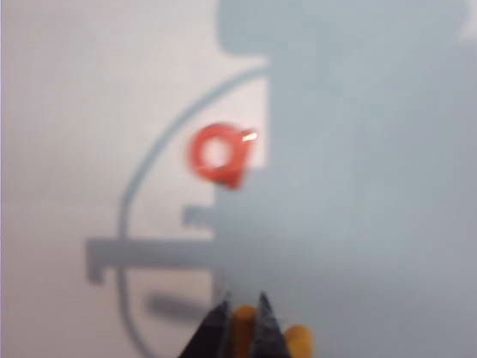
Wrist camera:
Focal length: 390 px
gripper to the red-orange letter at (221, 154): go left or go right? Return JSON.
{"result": "left"}
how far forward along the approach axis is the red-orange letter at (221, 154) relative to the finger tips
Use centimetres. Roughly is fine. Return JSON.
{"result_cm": 6}
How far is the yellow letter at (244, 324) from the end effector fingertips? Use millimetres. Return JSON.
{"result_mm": 7}
